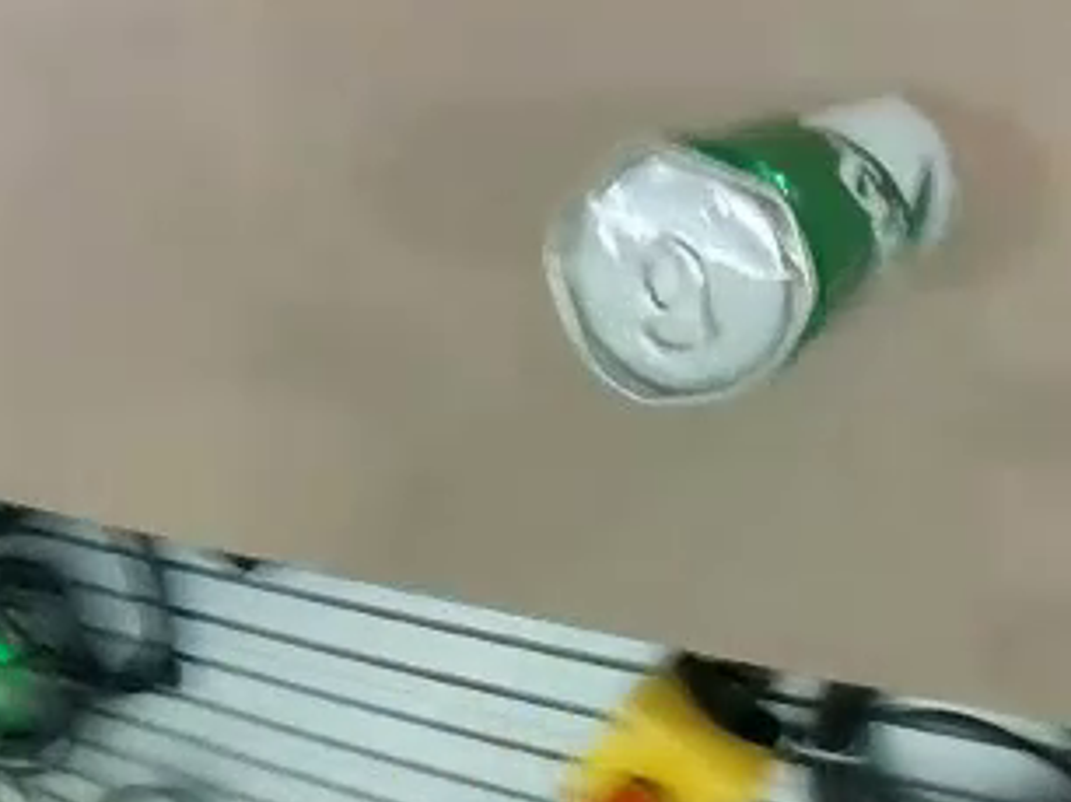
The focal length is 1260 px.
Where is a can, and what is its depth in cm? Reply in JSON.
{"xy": [719, 243], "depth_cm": 22.2}
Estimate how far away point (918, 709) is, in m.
0.525
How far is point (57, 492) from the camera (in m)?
0.531
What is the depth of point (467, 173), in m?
0.393
